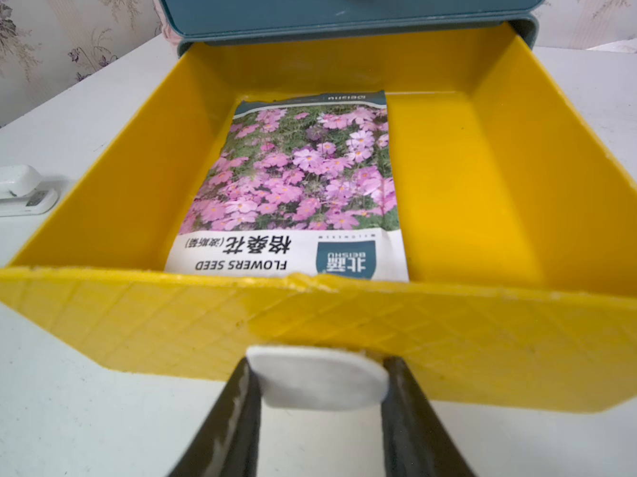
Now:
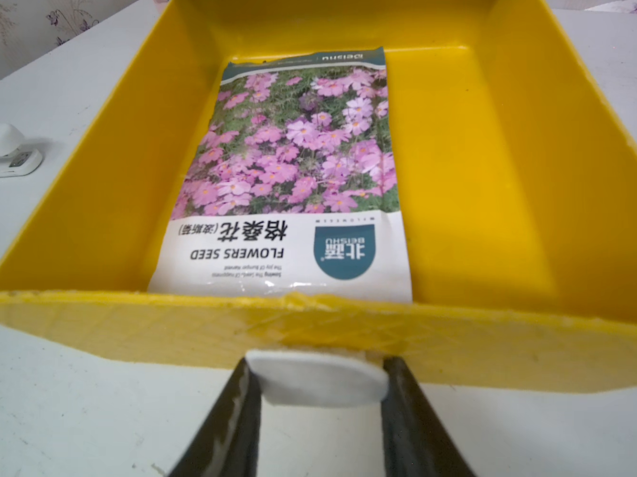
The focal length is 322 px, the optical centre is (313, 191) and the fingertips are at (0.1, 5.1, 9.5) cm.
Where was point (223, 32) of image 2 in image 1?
[235, 78]
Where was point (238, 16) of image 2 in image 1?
[249, 68]
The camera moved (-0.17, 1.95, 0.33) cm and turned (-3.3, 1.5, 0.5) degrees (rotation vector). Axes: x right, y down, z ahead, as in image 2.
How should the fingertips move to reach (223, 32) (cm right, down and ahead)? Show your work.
Same point in image 1: (235, 78)
Lens distortion: small, but non-square pixels can throw off triangulation
Depth by eye ≈ 21.5 cm
Right of the camera ≈ -6.1 cm
Down from the camera ≈ -9.9 cm
From the fingertips = (right, down, depth) - fingertips = (-6.1, -9.9, 21.5) - (0.1, 5.1, 9.5) = (-6.2, -15.0, 12.0) cm
Is that point where the fingertips would close? no
